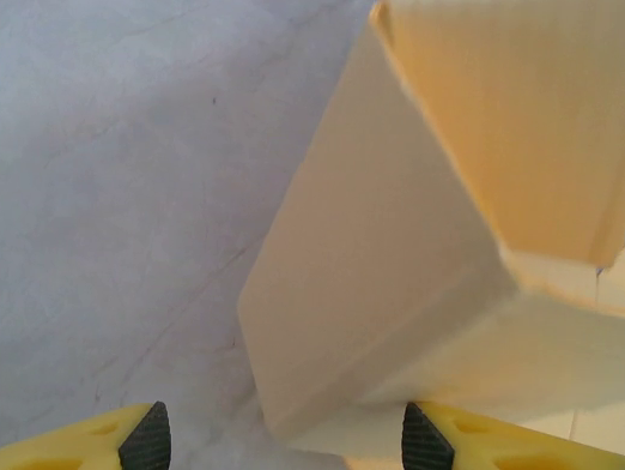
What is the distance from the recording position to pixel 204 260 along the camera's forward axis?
0.18m

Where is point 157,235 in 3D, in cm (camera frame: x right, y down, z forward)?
(-6.2, 0.0, 18.3)

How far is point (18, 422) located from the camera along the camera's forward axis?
13.8 centimetres

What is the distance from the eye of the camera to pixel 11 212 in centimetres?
16.9

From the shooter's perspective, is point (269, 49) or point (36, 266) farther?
point (269, 49)

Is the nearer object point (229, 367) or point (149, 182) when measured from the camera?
point (229, 367)

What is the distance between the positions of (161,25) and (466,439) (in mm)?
239

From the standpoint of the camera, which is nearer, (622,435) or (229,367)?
(229,367)

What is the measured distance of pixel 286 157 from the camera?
0.22m

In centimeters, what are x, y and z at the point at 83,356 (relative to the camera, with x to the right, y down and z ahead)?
(-7.8, 4.1, 15.4)

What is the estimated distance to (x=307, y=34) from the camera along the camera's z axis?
27.1 centimetres

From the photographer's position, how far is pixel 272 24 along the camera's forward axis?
10.47 inches

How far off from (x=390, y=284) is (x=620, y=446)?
0.18m

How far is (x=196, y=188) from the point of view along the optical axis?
0.20 meters

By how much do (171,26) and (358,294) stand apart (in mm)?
210

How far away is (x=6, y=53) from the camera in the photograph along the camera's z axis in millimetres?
202

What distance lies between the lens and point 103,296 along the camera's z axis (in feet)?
0.54

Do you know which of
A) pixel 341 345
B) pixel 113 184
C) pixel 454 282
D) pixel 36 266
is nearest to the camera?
pixel 454 282

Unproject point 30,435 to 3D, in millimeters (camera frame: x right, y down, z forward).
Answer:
(-88, 63, 138)

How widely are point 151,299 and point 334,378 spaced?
97mm

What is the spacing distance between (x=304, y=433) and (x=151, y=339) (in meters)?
0.07

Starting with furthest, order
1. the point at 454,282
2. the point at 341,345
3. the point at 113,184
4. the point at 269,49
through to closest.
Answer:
the point at 269,49 > the point at 113,184 > the point at 341,345 > the point at 454,282

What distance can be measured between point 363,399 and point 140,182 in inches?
5.44
